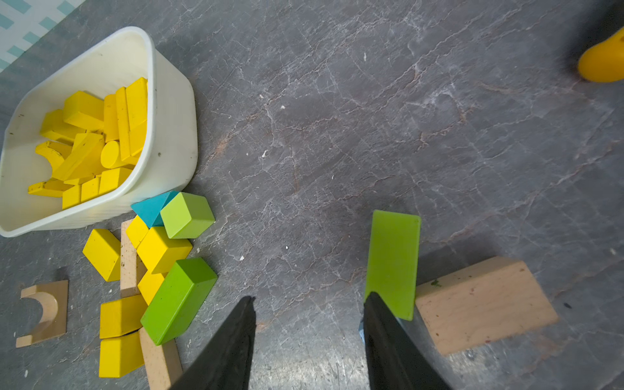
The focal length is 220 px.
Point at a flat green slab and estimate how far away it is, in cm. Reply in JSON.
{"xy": [393, 263], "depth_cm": 13.7}
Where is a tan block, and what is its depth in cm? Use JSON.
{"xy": [483, 303], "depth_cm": 11.9}
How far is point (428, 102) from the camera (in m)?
0.175
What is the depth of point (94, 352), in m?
0.248
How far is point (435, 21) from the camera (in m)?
0.185
